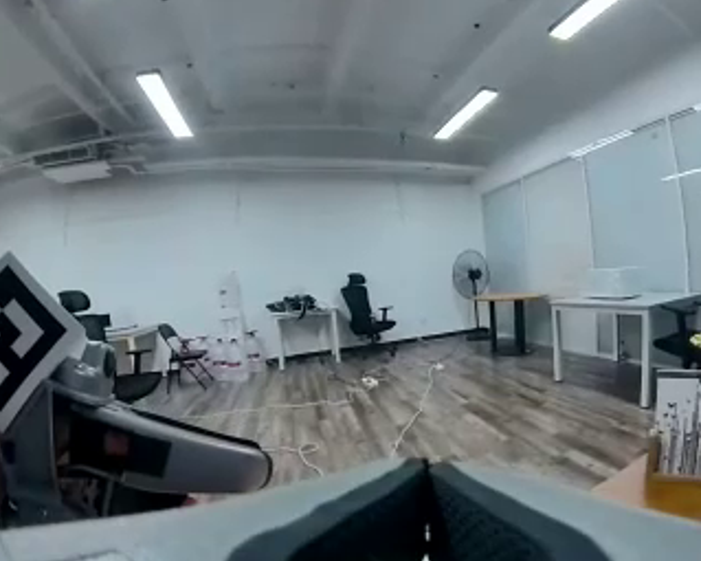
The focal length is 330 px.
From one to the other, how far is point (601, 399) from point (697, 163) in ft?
7.549

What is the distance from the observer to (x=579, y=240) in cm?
333.1

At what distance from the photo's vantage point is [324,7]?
2.939 m

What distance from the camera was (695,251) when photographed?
6.368ft

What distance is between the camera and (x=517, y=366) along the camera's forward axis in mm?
3272

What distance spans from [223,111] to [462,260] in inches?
171.94

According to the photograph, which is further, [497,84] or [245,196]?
[245,196]

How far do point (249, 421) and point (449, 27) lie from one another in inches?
176.77

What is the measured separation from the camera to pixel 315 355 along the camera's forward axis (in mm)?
4917

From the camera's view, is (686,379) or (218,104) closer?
(686,379)

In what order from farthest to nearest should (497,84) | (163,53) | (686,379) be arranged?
(497,84), (163,53), (686,379)

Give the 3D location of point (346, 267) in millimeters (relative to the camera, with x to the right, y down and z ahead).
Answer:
(-71, -201, 5063)

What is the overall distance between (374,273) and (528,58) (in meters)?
3.615

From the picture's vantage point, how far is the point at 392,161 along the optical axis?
16.635ft

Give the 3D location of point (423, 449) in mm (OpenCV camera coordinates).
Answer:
(424, 1064, 1888)

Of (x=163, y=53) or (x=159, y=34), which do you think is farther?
(x=163, y=53)

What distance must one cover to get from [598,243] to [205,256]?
5.153 metres

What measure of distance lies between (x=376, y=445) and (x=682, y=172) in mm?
3520

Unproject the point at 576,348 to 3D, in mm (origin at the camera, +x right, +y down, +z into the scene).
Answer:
(2743, 834, 3391)

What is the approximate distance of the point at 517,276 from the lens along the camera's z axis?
446.7 centimetres

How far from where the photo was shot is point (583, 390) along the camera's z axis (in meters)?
2.263

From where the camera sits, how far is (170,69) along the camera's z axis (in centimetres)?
357.9

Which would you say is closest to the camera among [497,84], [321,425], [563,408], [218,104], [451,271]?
[563,408]
